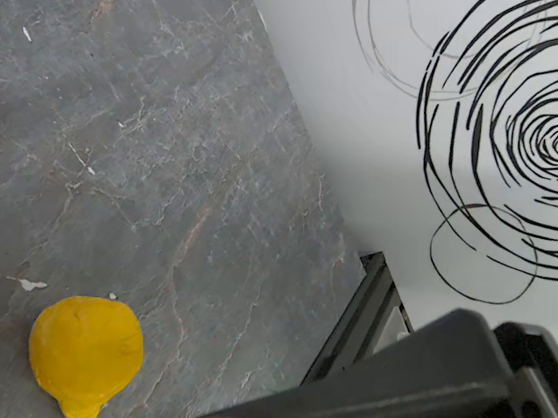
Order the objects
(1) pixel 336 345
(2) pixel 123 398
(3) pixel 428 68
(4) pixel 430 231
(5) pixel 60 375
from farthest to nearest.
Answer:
(4) pixel 430 231, (3) pixel 428 68, (1) pixel 336 345, (2) pixel 123 398, (5) pixel 60 375

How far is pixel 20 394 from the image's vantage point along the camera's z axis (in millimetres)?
264

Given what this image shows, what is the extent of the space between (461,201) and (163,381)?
0.439 meters

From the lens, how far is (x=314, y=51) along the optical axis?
0.668 meters

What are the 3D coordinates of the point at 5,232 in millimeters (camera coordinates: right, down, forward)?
(-149, 12, 280)

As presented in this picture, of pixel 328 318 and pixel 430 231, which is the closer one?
pixel 328 318

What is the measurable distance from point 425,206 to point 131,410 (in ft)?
1.502

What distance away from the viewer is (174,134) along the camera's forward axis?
42.4 centimetres

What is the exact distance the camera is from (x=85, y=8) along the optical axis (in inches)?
14.85

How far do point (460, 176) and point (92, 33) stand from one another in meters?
0.448

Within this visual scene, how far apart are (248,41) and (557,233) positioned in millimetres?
400

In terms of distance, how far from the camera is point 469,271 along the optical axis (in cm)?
67.9

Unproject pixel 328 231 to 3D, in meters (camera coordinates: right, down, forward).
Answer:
(0.053, 0.023, 0.607)

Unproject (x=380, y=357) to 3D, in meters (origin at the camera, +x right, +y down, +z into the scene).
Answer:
(0.023, 0.031, 0.124)

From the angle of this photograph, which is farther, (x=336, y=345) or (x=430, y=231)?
(x=430, y=231)

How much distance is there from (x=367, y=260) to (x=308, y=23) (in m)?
0.293

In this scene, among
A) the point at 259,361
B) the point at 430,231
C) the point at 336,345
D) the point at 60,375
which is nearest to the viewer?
the point at 60,375

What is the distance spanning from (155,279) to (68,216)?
0.076 metres

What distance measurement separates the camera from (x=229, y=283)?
431 mm

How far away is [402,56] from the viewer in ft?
2.069

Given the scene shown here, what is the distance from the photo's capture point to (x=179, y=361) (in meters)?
0.364

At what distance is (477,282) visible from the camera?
681 millimetres

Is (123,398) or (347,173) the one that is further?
(347,173)
